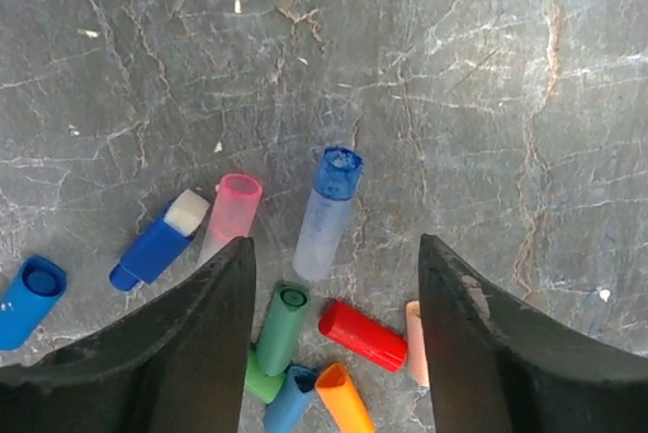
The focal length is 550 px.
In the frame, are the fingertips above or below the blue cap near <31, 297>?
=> The fingertips appear above the blue cap near <31, 297> in the frame.
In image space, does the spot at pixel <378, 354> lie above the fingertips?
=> No.
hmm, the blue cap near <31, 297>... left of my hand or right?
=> Left, no doubt.
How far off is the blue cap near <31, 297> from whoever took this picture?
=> Roughly 6.8 inches.
